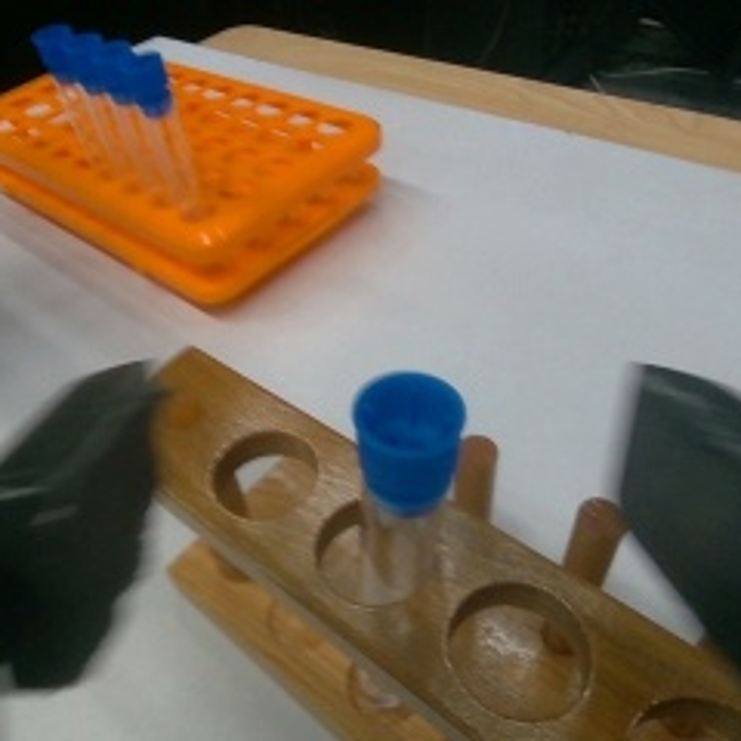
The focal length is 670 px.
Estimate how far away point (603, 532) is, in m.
0.137
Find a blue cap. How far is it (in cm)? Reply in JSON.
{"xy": [409, 409], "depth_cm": 10.0}
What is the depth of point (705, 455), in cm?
7.2
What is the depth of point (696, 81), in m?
1.730
